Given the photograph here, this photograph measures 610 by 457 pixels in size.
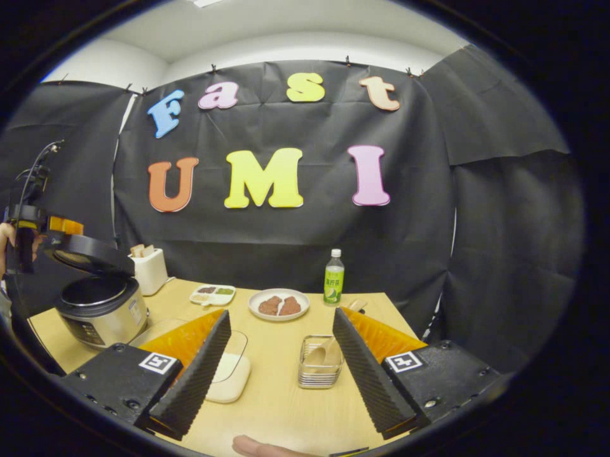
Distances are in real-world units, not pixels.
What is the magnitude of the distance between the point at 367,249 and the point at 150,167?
1222mm

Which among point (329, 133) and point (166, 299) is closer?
point (166, 299)

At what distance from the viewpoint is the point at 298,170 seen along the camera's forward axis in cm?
89.3

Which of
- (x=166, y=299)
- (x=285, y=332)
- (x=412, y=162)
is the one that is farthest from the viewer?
(x=412, y=162)

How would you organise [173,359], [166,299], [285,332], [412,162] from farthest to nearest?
[412,162], [166,299], [285,332], [173,359]

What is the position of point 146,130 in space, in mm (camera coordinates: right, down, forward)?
(-923, -697, 819)

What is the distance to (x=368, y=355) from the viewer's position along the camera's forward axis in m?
0.08

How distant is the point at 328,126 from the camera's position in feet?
2.86

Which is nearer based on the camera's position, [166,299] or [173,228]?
[166,299]

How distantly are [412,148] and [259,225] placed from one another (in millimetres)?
857

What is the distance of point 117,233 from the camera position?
814mm

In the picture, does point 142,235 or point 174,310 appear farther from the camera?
point 142,235

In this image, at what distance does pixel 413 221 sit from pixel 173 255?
3.913 feet

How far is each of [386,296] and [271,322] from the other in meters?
0.45

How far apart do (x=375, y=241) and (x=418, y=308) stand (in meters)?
0.51

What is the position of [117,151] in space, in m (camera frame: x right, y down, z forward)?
(-1.105, -0.558, 0.758)

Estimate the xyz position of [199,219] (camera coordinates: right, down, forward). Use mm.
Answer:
(-498, -52, 886)

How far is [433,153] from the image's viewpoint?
2.673 feet

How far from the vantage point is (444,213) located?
0.83 metres

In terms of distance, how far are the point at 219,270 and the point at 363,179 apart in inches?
32.35

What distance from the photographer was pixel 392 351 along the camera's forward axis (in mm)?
80

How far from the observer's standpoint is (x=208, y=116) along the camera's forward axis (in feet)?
2.77

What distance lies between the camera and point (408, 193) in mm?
855
